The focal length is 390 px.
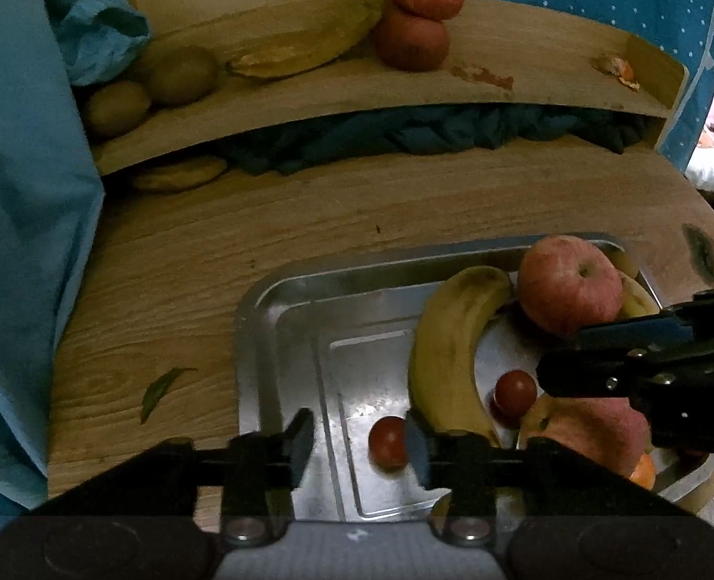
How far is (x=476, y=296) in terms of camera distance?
21.2 centimetres

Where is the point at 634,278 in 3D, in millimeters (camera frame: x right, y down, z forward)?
(213, -14, 238)

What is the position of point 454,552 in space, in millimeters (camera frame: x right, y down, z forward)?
(16, 42, 49)

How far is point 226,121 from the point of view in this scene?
0.887 feet

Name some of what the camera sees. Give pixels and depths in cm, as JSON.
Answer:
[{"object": "steel tray", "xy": [273, 297], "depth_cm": 23.4}, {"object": "cherry tomato", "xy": [386, 441], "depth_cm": 17.5}]

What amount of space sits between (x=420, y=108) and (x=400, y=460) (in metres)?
0.282

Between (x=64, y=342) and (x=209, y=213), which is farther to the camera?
(x=209, y=213)

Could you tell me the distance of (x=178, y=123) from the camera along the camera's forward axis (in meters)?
0.273

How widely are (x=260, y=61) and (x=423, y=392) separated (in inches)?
11.17

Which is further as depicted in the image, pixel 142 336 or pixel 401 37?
pixel 401 37

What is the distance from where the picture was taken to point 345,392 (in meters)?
0.208

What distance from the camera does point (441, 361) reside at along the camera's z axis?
187mm

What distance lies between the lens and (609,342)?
0.120m

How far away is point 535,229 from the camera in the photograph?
285 millimetres

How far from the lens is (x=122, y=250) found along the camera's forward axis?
0.920 feet

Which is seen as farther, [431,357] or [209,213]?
[209,213]

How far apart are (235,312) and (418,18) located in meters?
0.286

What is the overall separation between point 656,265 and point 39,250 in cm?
50.5
